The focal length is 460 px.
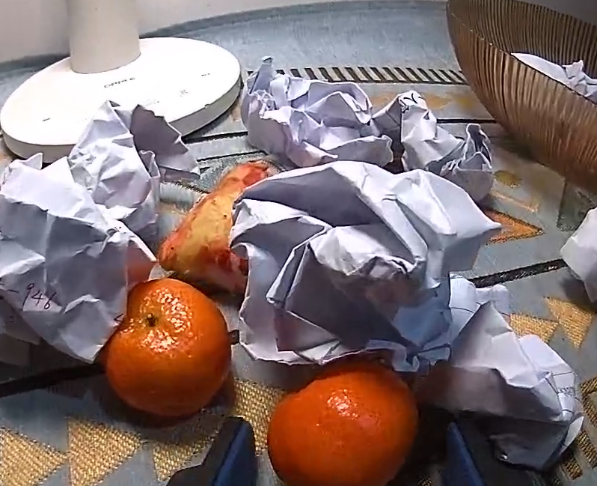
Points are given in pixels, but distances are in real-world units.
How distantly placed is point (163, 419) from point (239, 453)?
0.038 meters

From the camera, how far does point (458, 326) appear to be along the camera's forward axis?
113 millimetres

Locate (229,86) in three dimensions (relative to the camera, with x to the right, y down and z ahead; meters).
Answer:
(-0.041, -0.091, 0.255)

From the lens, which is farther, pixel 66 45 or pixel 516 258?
pixel 66 45

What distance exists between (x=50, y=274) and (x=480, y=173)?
17.0 centimetres

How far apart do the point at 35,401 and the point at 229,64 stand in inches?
9.01

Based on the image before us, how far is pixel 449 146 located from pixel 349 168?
0.110 metres

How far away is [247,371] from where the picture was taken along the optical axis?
0.142m

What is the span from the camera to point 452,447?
0.328 ft

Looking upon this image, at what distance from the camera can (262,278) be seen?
0.106 m

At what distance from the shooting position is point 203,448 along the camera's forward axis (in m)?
0.122

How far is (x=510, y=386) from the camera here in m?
0.097

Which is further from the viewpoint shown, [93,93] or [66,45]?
[66,45]

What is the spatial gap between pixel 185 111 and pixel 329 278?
0.167 meters

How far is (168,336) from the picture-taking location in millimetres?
116

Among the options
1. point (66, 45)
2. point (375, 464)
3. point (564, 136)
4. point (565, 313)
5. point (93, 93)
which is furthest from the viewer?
point (66, 45)

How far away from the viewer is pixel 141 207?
162 millimetres

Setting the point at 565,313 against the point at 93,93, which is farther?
the point at 93,93

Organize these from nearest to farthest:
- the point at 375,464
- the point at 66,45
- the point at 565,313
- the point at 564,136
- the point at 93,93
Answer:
the point at 375,464
the point at 565,313
the point at 564,136
the point at 93,93
the point at 66,45

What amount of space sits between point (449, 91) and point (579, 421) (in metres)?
0.267

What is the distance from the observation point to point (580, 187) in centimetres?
22.4

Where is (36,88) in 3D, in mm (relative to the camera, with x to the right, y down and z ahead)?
(-174, -107, 257)

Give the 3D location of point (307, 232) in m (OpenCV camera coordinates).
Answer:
(0.002, -0.002, 0.102)
